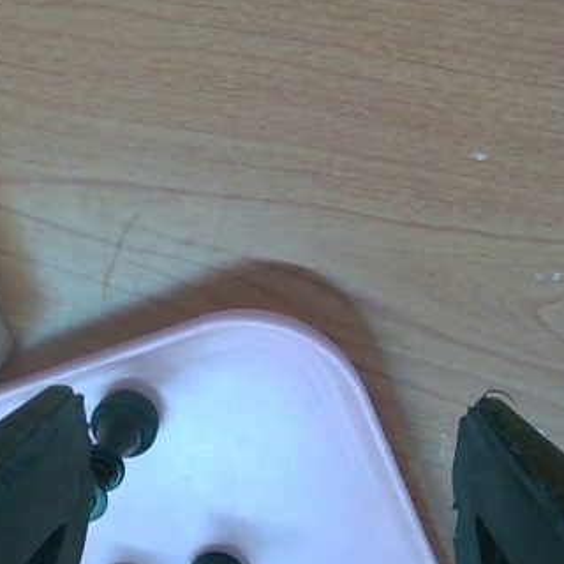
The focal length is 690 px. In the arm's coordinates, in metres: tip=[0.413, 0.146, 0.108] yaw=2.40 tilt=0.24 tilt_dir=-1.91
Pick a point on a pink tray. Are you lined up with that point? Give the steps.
Pink tray: pixel (267, 466)
Going straight down, the gripper lands at: (314, 232)
Error right in the image ≈ -0.012 m
Error up in the image ≈ -0.072 m
Image right, in the arm's axes = (cos(yaw), sin(yaw)) = (cos(2.40), sin(2.40)) = (-0.737, 0.675)
Image up, in the arm's axes = (-sin(yaw), cos(yaw)) = (-0.675, -0.737)
Move = error right * image right + error up * image up = -0.012 * (-0.737, 0.675) + (-0.072) * (-0.675, -0.737) = (0.057, 0.045) m
New position = tip + move = (0.413, 0.146) + (0.057, 0.045) = (0.470, 0.191) m
Distance to move = sqrt(0.057^2 + 0.045^2) = 0.073 m
Lined up (within 0.02 m)? 0.073 >= 0.02, so no
